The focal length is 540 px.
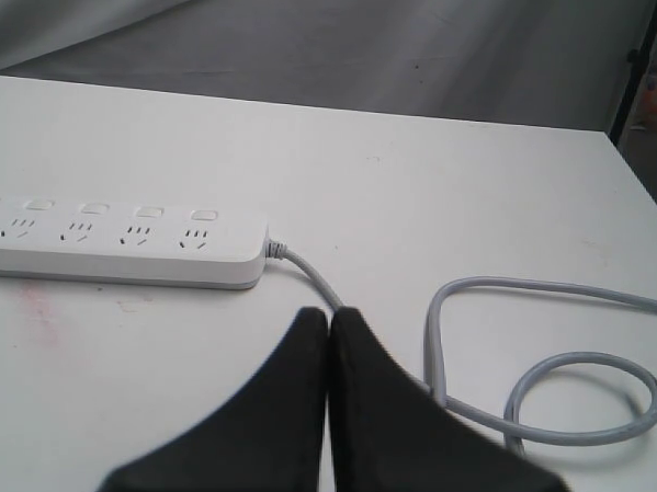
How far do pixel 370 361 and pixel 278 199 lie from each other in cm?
41.7

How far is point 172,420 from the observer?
0.306 meters

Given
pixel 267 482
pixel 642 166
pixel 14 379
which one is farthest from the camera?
pixel 642 166

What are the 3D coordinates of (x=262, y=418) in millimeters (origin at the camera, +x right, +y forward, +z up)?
(-9, 73, -23)

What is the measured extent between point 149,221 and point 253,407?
1.171 ft

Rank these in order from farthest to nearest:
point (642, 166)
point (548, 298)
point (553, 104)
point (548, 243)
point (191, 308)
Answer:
point (642, 166)
point (553, 104)
point (548, 243)
point (548, 298)
point (191, 308)

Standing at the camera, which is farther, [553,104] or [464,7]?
[553,104]

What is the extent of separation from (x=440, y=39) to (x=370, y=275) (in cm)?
89.5

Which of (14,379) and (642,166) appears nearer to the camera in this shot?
(14,379)

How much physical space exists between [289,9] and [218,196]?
0.771 metres

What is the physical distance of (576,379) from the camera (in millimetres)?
350

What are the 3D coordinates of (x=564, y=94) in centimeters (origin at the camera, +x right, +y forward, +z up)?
(53.0, 122.0, 34.1)

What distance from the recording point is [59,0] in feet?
3.669

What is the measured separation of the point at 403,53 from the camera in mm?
1172

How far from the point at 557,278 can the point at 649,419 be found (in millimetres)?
134

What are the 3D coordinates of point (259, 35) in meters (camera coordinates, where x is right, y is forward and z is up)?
(-0.150, 1.155, 0.456)

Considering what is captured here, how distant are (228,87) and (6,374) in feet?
3.300

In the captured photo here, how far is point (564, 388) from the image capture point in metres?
0.344

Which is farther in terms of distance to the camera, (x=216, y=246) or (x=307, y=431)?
(x=216, y=246)

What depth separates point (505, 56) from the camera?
3.844ft

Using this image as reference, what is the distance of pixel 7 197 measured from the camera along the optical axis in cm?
42.2

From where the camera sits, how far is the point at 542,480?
5.6 centimetres

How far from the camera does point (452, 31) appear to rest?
3.748ft
